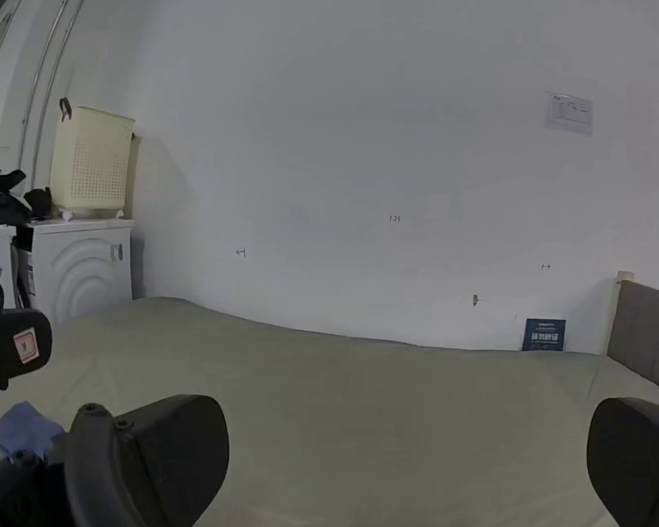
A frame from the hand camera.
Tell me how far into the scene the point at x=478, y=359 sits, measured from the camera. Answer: 99.4 cm
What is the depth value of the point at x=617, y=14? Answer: 73.6 cm
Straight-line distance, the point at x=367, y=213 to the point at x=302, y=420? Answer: 78.1 cm
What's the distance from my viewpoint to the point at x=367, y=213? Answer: 120.0 cm
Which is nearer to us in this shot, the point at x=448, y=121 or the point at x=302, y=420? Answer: The point at x=302, y=420
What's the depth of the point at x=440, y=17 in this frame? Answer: 102.3 cm
